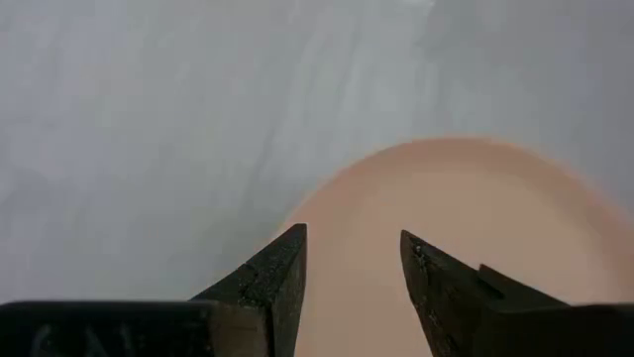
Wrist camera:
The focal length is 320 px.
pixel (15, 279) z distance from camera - 167 millimetres.
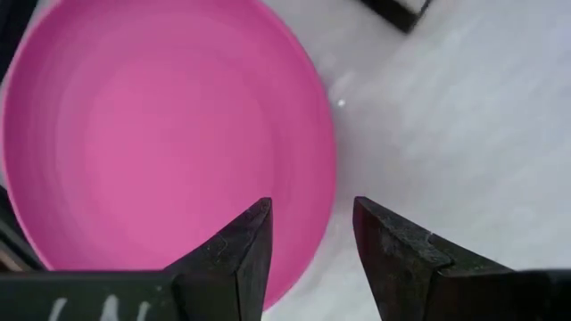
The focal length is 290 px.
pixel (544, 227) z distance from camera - 148 millimetres.
